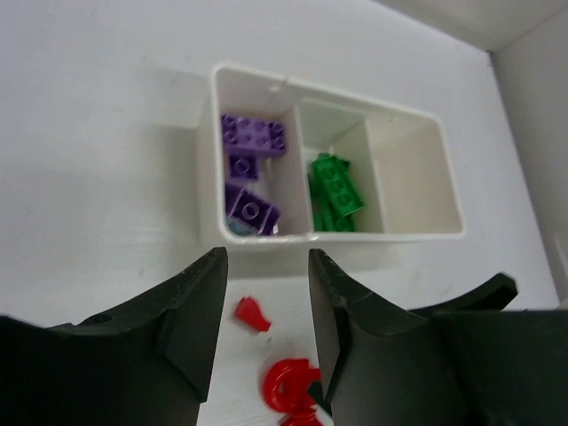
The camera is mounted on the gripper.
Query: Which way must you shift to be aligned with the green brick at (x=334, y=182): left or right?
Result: Right.
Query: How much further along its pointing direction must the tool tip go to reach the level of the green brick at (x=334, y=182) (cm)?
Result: Around 16.7cm.
